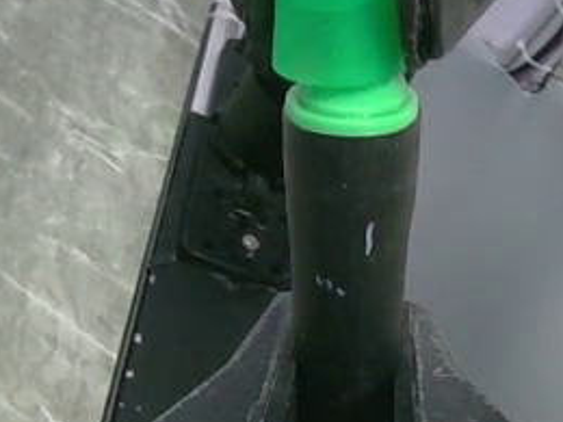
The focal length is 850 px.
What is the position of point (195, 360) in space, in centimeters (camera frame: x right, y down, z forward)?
(-4.1, 7.5, 43.2)

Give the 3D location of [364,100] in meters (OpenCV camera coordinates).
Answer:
(0.010, -0.012, 0.095)

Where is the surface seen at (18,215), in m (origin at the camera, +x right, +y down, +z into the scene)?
(-0.129, 0.002, 0.443)

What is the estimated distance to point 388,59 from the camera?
0.096 meters

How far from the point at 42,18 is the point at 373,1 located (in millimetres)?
483

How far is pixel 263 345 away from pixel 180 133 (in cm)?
42.8

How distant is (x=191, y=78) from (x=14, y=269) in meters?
0.199

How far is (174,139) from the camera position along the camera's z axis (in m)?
0.527

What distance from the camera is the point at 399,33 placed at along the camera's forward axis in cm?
9.6

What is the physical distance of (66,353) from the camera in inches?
16.01

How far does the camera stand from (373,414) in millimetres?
113

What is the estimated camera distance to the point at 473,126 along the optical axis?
27.22 inches

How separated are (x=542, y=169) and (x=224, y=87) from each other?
0.294 meters

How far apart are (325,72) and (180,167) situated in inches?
16.50

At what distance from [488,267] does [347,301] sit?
49.9 cm

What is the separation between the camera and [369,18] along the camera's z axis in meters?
0.092

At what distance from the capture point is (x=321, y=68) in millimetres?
94

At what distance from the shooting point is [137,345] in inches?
16.72
